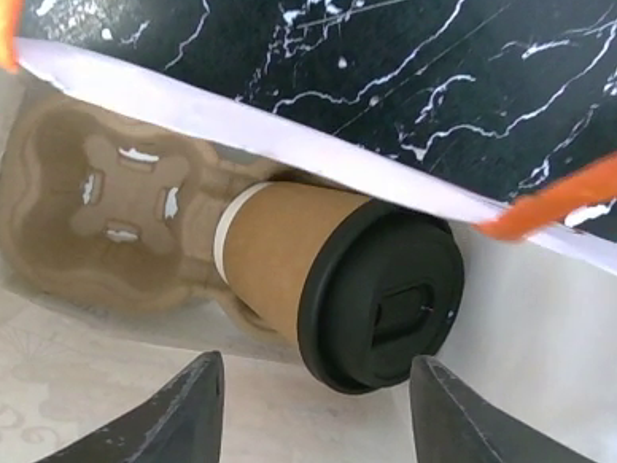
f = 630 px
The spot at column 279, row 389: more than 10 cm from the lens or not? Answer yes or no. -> Yes.
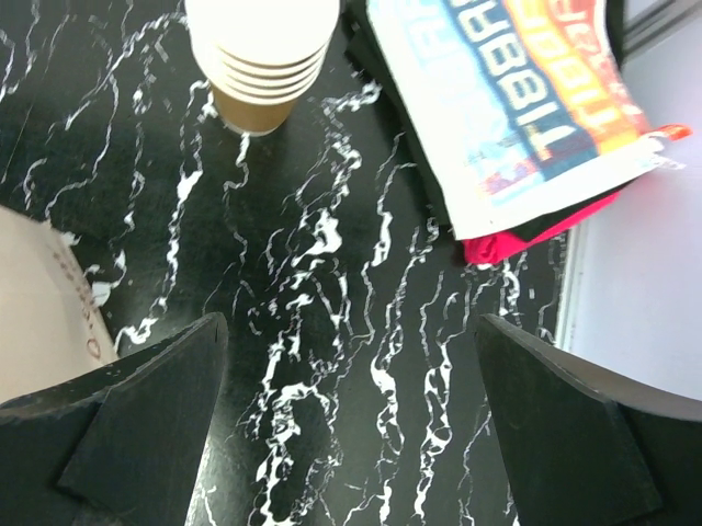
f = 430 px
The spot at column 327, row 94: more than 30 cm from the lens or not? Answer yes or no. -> Yes.
